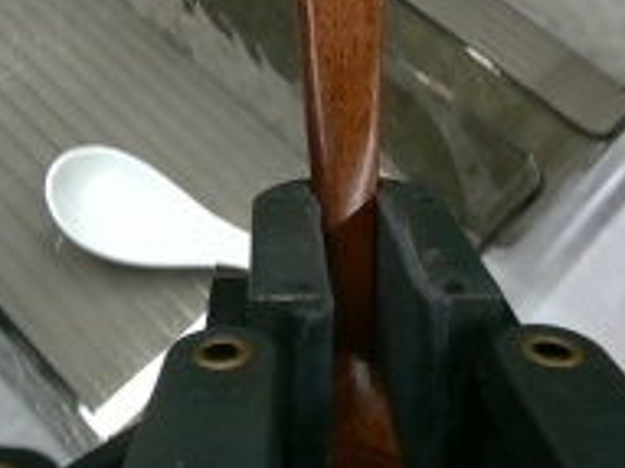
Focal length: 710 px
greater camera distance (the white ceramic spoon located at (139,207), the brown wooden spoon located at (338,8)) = The white ceramic spoon.
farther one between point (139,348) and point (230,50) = Point (230,50).
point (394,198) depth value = 3.7 inches.
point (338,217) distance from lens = 3.6 inches.
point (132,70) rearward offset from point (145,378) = 2.9 inches.
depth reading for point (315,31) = 3.4 inches.
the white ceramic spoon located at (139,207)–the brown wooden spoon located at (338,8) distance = 7.4 inches.
